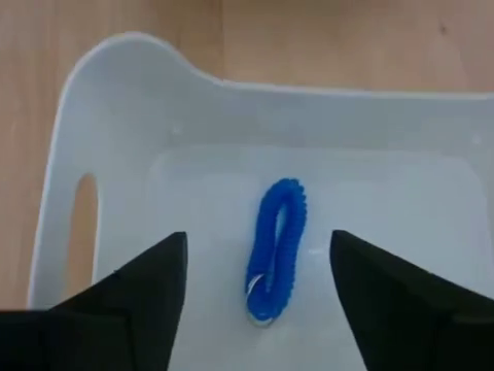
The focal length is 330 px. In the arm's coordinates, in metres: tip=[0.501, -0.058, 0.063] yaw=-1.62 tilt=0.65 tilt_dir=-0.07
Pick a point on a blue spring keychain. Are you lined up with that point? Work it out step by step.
Blue spring keychain: at (274, 247)
Spot straight below the gripper: (243, 259)
Offset right in the picture ≈ 0.015 m
Offset up in the picture ≈ 0.006 m
Picture right, in the arm's axes = (cos(yaw), sin(yaw)) = (cos(-1.62), sin(-1.62)) = (-0.049, -0.999)
Picture up, in the arm's axes = (-sin(yaw), cos(yaw)) = (0.999, -0.049)
Move = offset right · picture right + offset up · picture up = 0.015 · (-0.049, -0.999) + 0.006 · (0.999, -0.049) = (0.005, -0.015) m
New position = tip + move = (0.501, -0.058) + (0.005, -0.015) = (0.506, -0.073) m
Length of the move = √(0.005² + (-0.015)²) = 0.016 m
Lined up (within 0.02 m)? 0.016 < 0.02, so yes
